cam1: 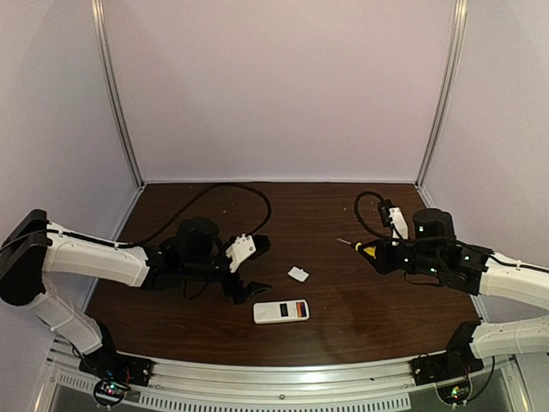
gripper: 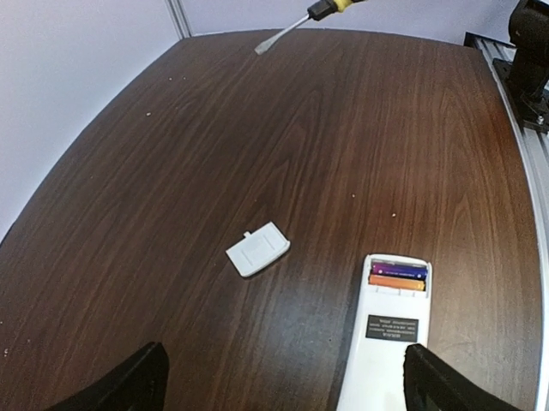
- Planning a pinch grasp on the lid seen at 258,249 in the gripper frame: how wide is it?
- 5.0 cm
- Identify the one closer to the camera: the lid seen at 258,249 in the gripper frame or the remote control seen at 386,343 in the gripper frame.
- the remote control
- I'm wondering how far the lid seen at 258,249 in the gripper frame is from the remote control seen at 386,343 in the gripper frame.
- 13.0 cm
